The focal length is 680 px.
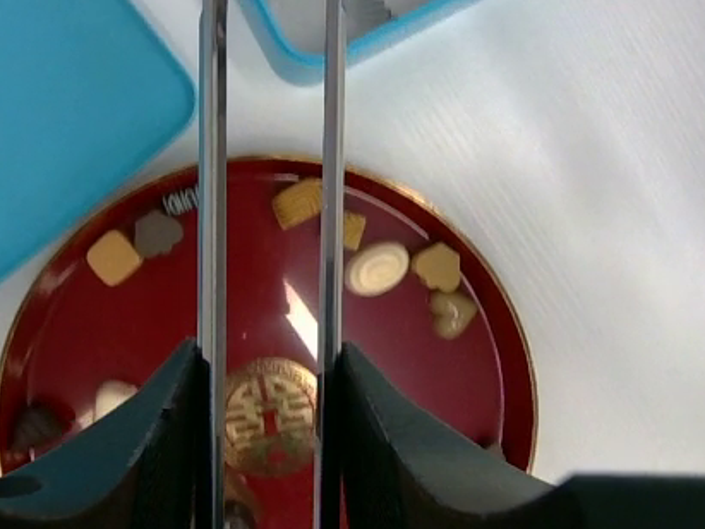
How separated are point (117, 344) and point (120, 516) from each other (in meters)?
0.334

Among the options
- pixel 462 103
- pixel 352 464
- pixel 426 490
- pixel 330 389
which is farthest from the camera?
pixel 462 103

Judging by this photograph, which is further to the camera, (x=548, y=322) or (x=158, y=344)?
(x=548, y=322)

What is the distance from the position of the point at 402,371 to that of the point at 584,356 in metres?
0.112

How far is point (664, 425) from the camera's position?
1.413 feet

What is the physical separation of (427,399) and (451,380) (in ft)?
0.059

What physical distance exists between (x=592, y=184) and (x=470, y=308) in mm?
105

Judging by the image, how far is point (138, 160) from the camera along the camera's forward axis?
1.211ft

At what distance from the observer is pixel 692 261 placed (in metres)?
0.426

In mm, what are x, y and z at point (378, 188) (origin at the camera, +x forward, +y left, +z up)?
(372, -13, 42)

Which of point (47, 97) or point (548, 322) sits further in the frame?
point (548, 322)

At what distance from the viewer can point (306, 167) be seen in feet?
1.194

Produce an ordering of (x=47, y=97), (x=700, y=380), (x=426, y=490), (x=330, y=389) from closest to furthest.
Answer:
(x=426, y=490) → (x=330, y=389) → (x=47, y=97) → (x=700, y=380)

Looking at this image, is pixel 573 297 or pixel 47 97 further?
pixel 573 297

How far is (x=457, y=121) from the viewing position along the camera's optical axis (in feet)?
1.304

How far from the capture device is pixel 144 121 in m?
0.369

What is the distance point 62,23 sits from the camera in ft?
1.176

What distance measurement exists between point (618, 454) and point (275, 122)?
11.36 inches

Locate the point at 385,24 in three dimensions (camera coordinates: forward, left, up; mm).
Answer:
(364, -17, 127)

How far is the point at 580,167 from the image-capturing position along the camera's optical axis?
1.349 feet

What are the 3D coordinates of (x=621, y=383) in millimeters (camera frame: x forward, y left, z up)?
(425, -162, -73)

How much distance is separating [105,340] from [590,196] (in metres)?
0.295

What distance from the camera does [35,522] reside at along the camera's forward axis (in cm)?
4.0
